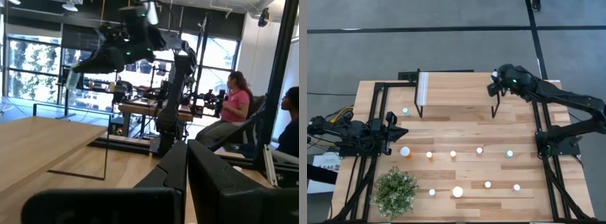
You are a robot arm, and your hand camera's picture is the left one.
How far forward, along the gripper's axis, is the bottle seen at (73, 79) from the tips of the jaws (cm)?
37.4 cm
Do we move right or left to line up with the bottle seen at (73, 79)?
left
